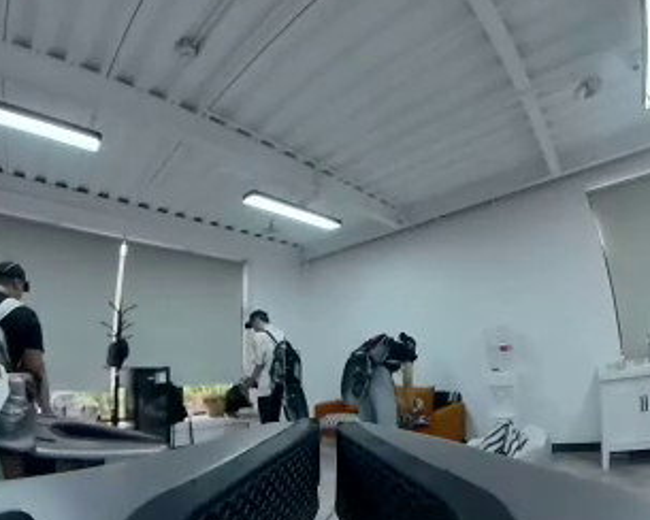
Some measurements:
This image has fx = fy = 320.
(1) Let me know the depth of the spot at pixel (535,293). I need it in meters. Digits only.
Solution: 2.78
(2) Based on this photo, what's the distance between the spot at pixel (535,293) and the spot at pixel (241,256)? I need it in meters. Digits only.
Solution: 3.50
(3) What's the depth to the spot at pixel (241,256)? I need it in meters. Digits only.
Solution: 4.24
